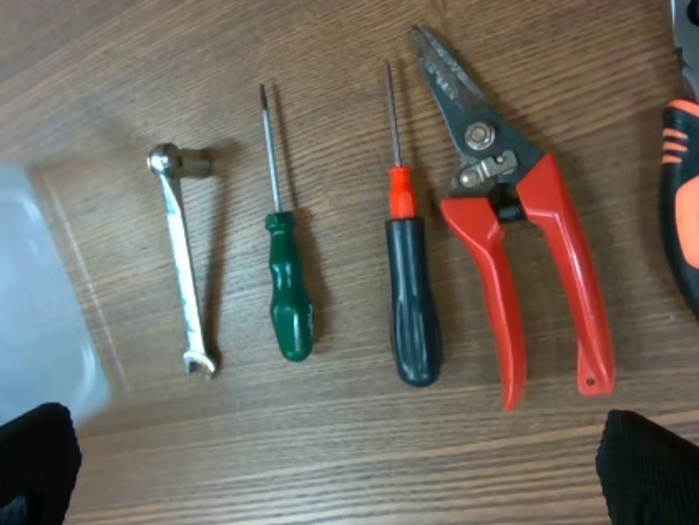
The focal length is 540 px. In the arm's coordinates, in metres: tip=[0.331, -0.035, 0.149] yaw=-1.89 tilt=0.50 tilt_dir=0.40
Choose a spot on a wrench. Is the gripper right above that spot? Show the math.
Wrench: at (173, 163)
Going straight down, the gripper lands at: (457, 293)
Offset right in the picture ≈ -0.135 m
Offset up in the picture ≈ 0.060 m
Picture right, in the arm's axes = (cos(yaw), sin(yaw)) = (cos(-1.89), sin(-1.89)) = (-0.314, -0.949)
Picture up, in the arm's axes = (-sin(yaw), cos(yaw)) = (0.949, -0.314)
Move = offset right * picture right + offset up * picture up = -0.135 * (-0.314, -0.949) + 0.060 * (0.949, -0.314) = (0.099, 0.109) m
Target = tip + move = (0.331, -0.035) + (0.099, 0.109) = (0.430, 0.074) m
Distance to move = sqrt(0.099^2 + 0.109^2) = 0.147 m
Lined up (within 0.02 m)? 0.147 >= 0.02, so no
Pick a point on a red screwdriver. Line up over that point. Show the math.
Red screwdriver: at (414, 328)
Going straight down, the gripper lands at: (457, 293)
Offset right in the picture ≈ -0.016 m
Offset up in the picture ≈ -0.014 m
Picture right, in the arm's axes = (cos(yaw), sin(yaw)) = (cos(-1.89), sin(-1.89)) = (-0.314, -0.949)
Picture up, in the arm's axes = (-sin(yaw), cos(yaw)) = (0.949, -0.314)
Move = offset right * picture right + offset up * picture up = -0.016 * (-0.314, -0.949) + (-0.014) * (0.949, -0.314) = (-0.008, 0.020) m
Target = tip + move = (0.331, -0.035) + (-0.008, 0.020) = (0.323, -0.015) m
Distance to move = sqrt((-0.008)^2 + 0.020^2) = 0.022 m
Lined up before the move (within 0.02 m)? 0.022 >= 0.02, so no
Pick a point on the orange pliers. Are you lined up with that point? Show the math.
Orange pliers: at (505, 186)
Going straight down, the gripper lands at: (457, 293)
Offset right in the picture ≈ 0.020 m
Offset up in the picture ≈ 0.048 m
Picture right, in the arm's axes = (cos(yaw), sin(yaw)) = (cos(-1.89), sin(-1.89)) = (-0.314, -0.949)
Picture up, in the arm's axes = (-sin(yaw), cos(yaw)) = (0.949, -0.314)
Move = offset right * picture right + offset up * picture up = 0.020 * (-0.314, -0.949) + 0.048 * (0.949, -0.314) = (0.039, -0.034) m
Target = tip + move = (0.331, -0.035) + (0.039, -0.034) = (0.370, -0.069) m
Distance to move = sqrt(0.039^2 + (-0.034)^2) = 0.052 m
Lined up (within 0.02 m)? 0.052 >= 0.02, so no
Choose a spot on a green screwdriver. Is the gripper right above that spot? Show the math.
Green screwdriver: at (293, 306)
Going straight down, the gripper lands at: (457, 293)
Offset right in the picture ≈ -0.075 m
Offset up in the picture ≈ -0.008 m
Picture right, in the arm's axes = (cos(yaw), sin(yaw)) = (cos(-1.89), sin(-1.89)) = (-0.314, -0.949)
Picture up, in the arm's axes = (-sin(yaw), cos(yaw)) = (0.949, -0.314)
Move = offset right * picture right + offset up * picture up = -0.075 * (-0.314, -0.949) + (-0.008) * (0.949, -0.314) = (0.016, 0.074) m
Target = tip + move = (0.331, -0.035) + (0.016, 0.074) = (0.347, 0.039) m
Distance to move = sqrt(0.016^2 + 0.074^2) = 0.076 m
Lined up (within 0.02 m)? 0.076 >= 0.02, so no
